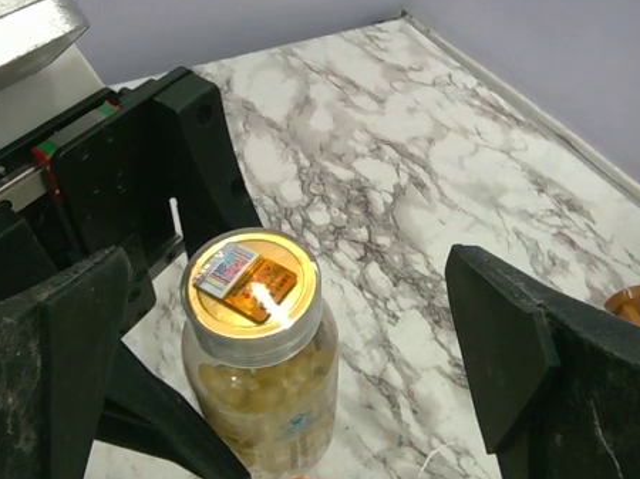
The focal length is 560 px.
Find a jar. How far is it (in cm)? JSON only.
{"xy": [260, 334], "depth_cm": 14.4}
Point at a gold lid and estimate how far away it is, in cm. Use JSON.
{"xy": [229, 334], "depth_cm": 14.5}
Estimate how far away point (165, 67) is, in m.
0.752
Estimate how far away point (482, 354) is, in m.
0.119
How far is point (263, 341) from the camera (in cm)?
14.6
